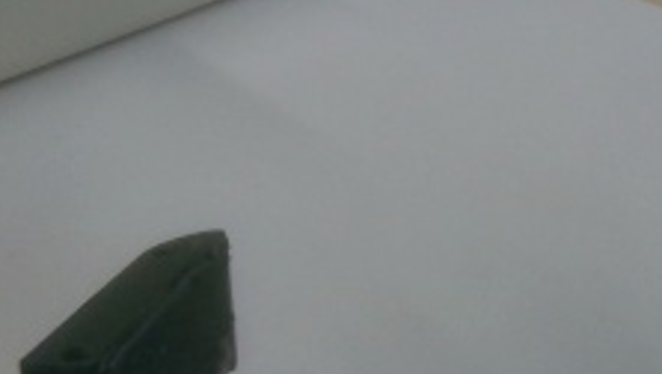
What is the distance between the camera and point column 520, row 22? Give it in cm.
approx. 37.6 cm

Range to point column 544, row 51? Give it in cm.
approx. 35.1 cm

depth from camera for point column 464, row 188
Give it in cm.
approx. 27.5 cm

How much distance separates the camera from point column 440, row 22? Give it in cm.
approx. 38.2 cm

